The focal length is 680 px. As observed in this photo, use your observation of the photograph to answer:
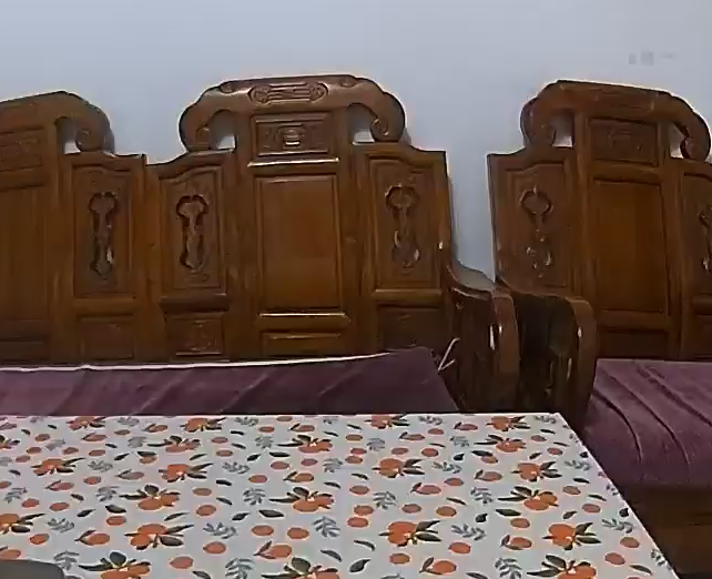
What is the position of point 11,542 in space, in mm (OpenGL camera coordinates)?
(-335, -248, -577)

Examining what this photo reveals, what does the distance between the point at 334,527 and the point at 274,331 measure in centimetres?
92.5

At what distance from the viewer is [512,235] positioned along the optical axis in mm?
1587

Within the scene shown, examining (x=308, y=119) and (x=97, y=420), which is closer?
(x=97, y=420)

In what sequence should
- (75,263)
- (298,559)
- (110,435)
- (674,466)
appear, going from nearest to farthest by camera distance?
(298,559)
(110,435)
(674,466)
(75,263)

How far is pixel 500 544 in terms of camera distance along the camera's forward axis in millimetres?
615

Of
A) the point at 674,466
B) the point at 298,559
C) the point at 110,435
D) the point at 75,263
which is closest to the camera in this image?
the point at 298,559

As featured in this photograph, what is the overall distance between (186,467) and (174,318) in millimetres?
827

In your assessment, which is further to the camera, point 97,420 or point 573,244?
point 573,244

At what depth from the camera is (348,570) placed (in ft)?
1.874

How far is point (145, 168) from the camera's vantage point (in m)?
1.566

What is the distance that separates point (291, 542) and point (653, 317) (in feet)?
4.139

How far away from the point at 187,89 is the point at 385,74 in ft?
1.546

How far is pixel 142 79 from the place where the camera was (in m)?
1.568

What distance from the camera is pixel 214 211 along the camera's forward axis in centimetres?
156.5

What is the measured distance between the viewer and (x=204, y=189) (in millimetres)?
1567

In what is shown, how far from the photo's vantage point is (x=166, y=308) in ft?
5.056

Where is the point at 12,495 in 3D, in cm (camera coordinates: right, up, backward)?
(-38.1, -22.7, -67.1)

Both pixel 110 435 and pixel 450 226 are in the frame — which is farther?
pixel 450 226

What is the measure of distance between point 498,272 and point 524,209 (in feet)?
0.533

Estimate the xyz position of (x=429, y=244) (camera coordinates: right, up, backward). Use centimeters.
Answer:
(17.1, 10.5, -157.0)

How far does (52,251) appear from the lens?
1.547 m

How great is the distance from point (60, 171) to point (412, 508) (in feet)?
4.196
